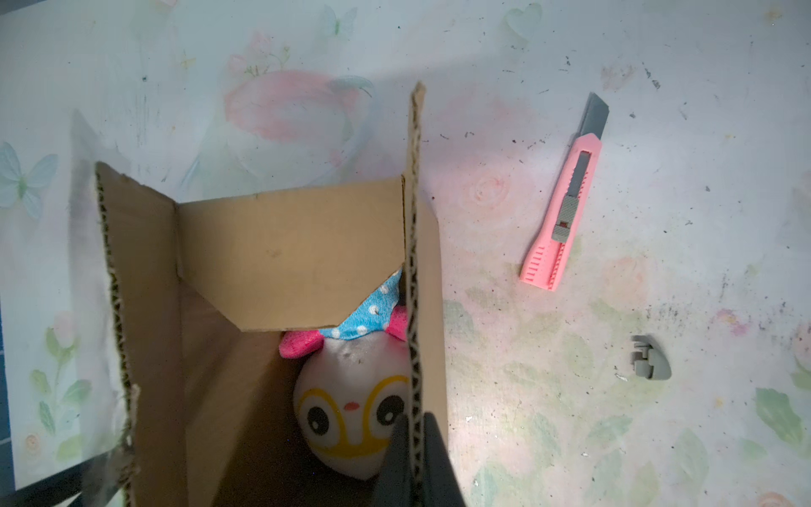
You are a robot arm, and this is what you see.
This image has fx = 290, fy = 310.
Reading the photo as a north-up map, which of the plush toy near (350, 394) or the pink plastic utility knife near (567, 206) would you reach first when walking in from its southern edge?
the plush toy
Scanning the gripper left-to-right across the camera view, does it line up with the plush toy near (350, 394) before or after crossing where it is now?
before
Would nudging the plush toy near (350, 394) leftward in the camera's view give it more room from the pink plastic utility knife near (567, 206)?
yes
